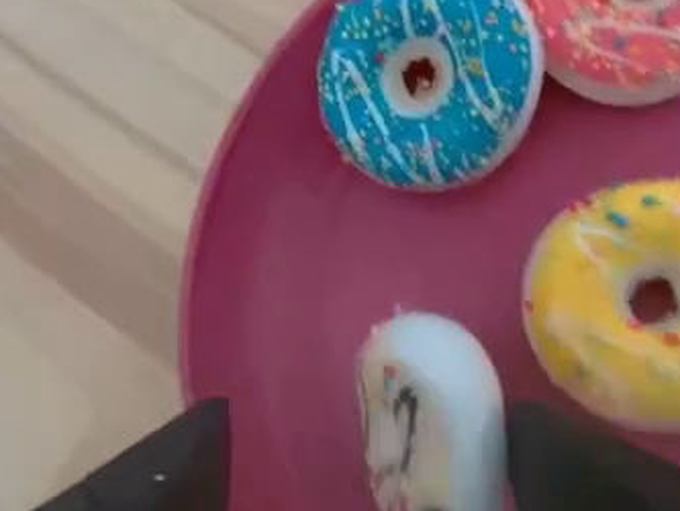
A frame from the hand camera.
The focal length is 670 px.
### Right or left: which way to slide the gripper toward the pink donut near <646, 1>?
right

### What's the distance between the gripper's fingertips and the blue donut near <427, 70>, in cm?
8.0cm

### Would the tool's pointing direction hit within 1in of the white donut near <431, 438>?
yes

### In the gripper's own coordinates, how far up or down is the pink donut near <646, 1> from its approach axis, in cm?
up 6.8cm

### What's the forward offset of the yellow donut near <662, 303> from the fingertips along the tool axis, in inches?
1.0in

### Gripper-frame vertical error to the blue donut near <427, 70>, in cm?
up 5.5cm

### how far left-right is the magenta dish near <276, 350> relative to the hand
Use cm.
left 2.0cm

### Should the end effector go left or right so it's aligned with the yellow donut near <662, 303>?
right

